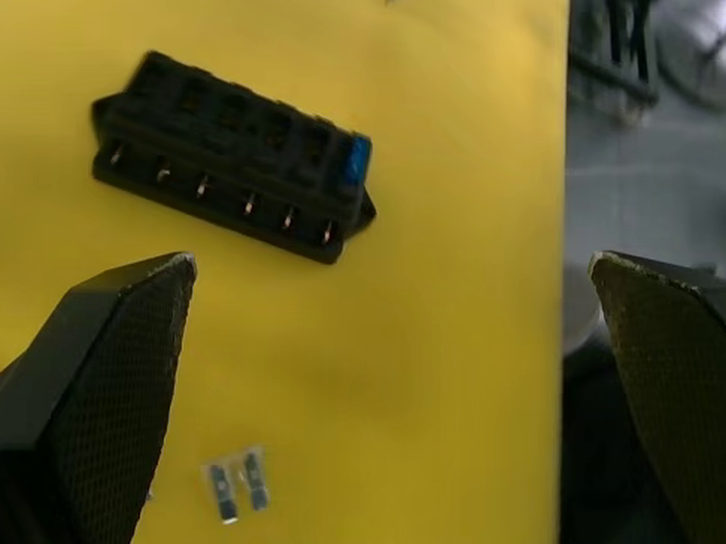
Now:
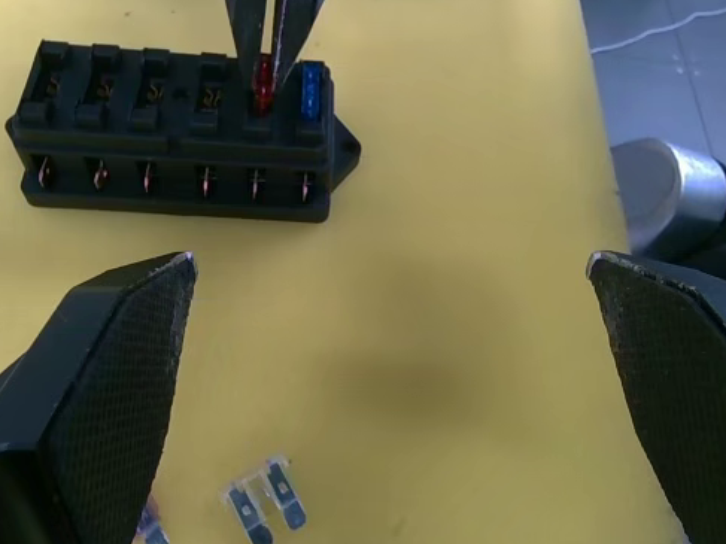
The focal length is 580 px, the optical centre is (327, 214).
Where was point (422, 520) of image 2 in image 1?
[360, 526]
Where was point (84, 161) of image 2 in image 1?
[156, 157]
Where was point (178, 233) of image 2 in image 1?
[208, 239]
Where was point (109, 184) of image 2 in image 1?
[167, 182]
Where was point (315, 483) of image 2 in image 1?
[282, 476]
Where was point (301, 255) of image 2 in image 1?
[306, 286]
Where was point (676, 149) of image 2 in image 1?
hidden
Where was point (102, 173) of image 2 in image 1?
[165, 171]
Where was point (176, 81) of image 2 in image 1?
[249, 117]
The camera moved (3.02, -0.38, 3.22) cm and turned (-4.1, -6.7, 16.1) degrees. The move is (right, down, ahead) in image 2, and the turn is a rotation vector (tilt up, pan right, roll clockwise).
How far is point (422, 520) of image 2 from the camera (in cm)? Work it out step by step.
Same point in image 1: (360, 526)
Lens distortion: too large to triangulate
Depth by eye ≈ 14.0 cm
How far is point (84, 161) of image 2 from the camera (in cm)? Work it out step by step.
Same point in image 1: (156, 157)
Lens distortion: small
Corrected for the turn = (156, 157) rotated by (4.1, 6.7, -16.1) degrees = (211, 157)
Disparity in x = 211 − 84 = 127 px
Pixels from centre = 211 − 327 = -116 px
Depth = (focal length × move right − pixels from centre × move ahead) ÷ disparity = (580 × 3.02 − (-116) × 3.22) ÷ 127 = (1751.6 − (-373.52)) ÷ 127 = 2125.12 ÷ 127 = 16.7 cm
